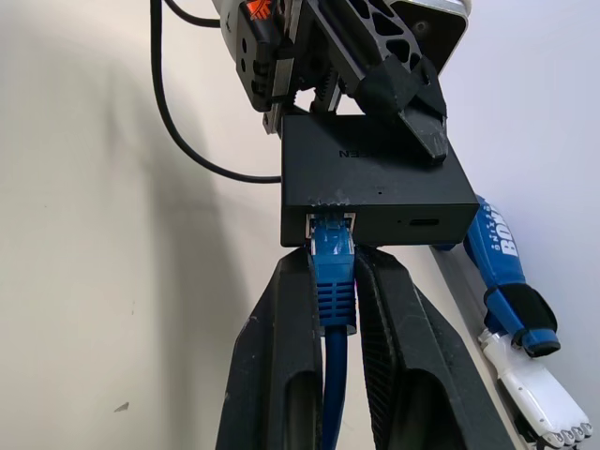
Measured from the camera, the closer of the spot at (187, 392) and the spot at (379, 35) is the spot at (379, 35).
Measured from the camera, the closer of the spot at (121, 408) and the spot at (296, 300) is the spot at (296, 300).
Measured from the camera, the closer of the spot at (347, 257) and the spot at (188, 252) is the spot at (347, 257).
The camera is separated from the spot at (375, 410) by 7.1 centimeters.
